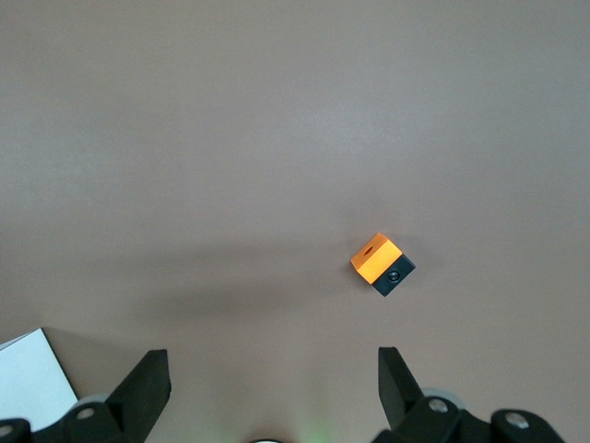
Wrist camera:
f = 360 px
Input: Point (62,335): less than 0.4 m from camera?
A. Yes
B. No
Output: B. No
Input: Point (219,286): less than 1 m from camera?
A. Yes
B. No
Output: A. Yes
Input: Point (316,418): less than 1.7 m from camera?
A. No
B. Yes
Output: B. Yes
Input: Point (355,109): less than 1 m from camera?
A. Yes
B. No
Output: A. Yes
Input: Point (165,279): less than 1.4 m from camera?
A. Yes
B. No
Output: A. Yes
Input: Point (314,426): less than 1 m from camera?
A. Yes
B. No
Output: A. Yes
